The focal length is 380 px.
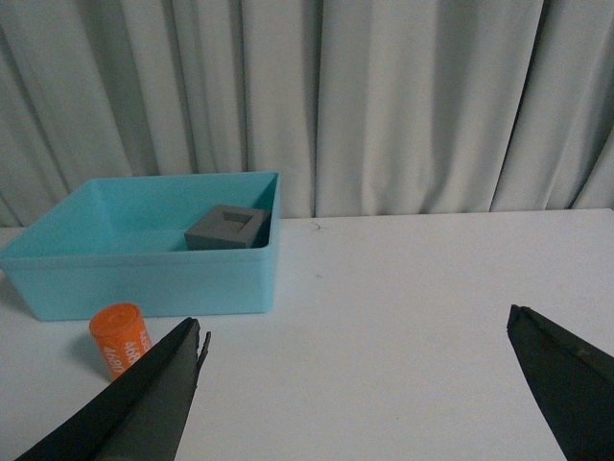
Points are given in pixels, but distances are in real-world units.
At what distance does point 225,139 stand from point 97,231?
0.261 meters

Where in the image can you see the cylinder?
(121, 339)

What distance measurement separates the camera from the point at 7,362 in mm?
426

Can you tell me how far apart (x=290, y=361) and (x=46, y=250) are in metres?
0.361

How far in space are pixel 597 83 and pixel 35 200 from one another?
37.29 inches

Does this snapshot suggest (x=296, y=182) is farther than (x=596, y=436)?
Yes

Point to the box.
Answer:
[145,279]

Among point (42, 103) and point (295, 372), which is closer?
point (295, 372)

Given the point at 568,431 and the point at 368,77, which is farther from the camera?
the point at 368,77

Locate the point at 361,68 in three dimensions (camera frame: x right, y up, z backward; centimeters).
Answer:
(7.6, 23.6, -54.0)

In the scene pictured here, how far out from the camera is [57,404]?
378 millimetres

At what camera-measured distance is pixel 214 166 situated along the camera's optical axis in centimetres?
63.4

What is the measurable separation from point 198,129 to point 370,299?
0.368 m

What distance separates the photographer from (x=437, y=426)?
1.149ft

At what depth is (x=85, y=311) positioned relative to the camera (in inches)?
18.59

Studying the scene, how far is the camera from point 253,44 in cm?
52.4

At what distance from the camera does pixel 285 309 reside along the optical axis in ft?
1.619

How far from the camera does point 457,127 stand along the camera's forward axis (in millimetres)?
607

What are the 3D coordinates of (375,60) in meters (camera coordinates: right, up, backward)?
(0.096, 0.246, -0.538)
